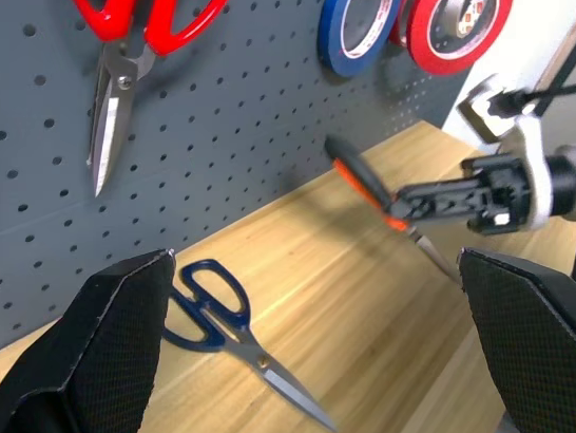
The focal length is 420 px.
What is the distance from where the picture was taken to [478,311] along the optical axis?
0.10 metres

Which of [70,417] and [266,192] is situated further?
[266,192]

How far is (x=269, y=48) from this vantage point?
31.3 cm

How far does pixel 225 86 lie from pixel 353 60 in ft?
0.47

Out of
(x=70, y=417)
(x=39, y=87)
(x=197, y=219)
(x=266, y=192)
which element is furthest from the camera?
(x=266, y=192)

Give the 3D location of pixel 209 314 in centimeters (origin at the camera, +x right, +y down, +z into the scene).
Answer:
(-6.5, 8.0, 33.7)

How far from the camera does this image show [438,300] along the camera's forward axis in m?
0.39

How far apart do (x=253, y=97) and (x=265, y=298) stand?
168 mm

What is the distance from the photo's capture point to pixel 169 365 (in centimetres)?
29.8

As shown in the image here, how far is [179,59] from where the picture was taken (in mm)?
258

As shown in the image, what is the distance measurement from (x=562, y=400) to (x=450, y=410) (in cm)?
28.3

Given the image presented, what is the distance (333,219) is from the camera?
0.45 m

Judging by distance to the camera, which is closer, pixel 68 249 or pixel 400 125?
pixel 68 249

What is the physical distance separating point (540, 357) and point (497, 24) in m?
0.45

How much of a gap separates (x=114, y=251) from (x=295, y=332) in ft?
0.52

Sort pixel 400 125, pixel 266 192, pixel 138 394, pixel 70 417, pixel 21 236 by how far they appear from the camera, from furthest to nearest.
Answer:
pixel 400 125 > pixel 266 192 > pixel 21 236 > pixel 138 394 > pixel 70 417

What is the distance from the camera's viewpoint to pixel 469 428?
0.998ft

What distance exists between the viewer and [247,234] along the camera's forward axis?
0.41 metres

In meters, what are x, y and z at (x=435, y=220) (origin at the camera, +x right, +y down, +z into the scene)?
(0.109, 0.003, 0.309)

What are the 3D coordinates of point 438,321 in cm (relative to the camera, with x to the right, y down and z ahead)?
(13.5, 9.5, 37.3)

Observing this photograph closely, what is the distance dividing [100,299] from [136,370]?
0.02m

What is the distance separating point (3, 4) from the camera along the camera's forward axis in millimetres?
174

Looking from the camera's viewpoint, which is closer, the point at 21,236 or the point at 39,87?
the point at 39,87
